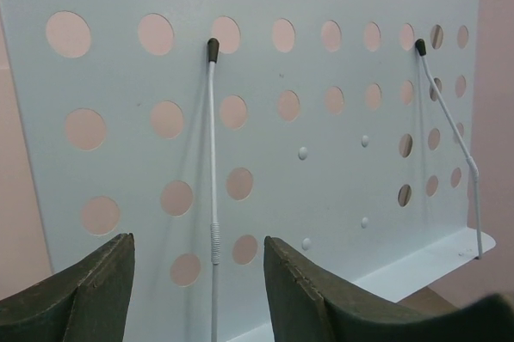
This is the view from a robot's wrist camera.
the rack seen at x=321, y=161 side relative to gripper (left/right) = right
